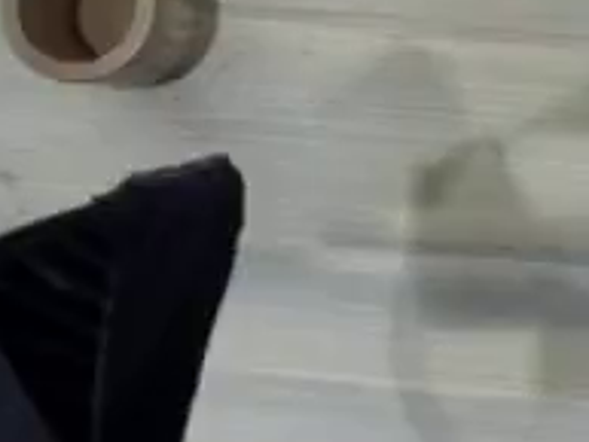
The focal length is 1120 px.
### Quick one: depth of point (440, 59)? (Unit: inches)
About 17.8 in.

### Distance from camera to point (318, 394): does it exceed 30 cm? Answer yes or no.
Yes.

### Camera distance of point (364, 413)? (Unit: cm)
About 47.1 cm.

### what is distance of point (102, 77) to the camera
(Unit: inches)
About 16.6 in.

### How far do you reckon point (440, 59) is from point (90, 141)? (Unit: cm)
About 14.9 cm.

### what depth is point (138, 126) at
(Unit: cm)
About 47.8 cm.

